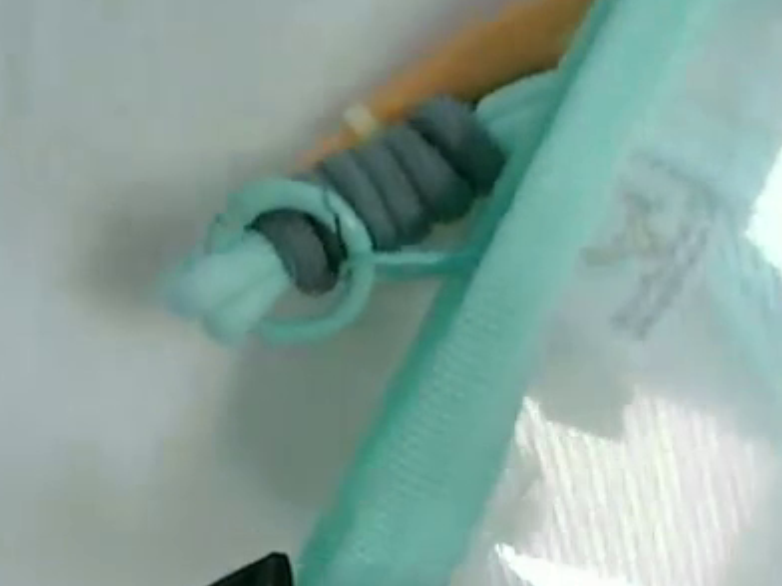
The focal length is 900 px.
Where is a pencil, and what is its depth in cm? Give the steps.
Position in the image: (483, 48)
Edge pixels: (448, 38), (481, 95)
Apparent size = √((481 - 448)² + (95 - 38)²) = 66 px
Actual size ≈ 1.1 cm
Depth = focal length × actual size / apparent size = 900 × 1.1 / 66 = 15.0 cm
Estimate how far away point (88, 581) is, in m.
0.198
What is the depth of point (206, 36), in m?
0.160
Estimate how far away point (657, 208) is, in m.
0.160
